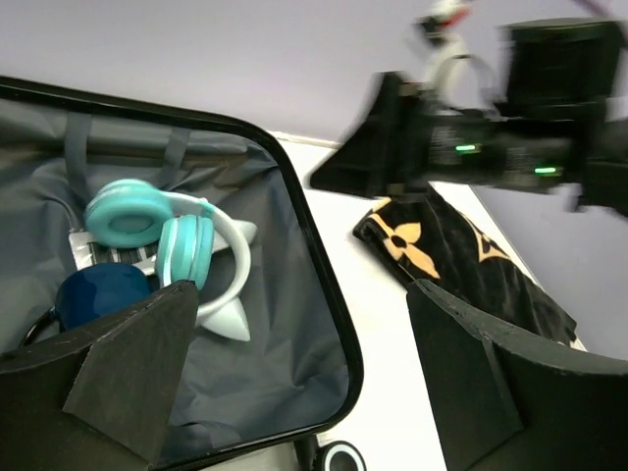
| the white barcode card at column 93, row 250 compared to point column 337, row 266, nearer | The white barcode card at column 93, row 250. |
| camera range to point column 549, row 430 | 0.061 metres. |
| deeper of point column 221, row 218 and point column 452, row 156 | Point column 221, row 218. |
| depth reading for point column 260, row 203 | 0.522 metres. |
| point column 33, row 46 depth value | 0.514 metres. |
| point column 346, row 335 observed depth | 0.389 metres. |
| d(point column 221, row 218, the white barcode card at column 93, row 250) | 0.145 metres. |
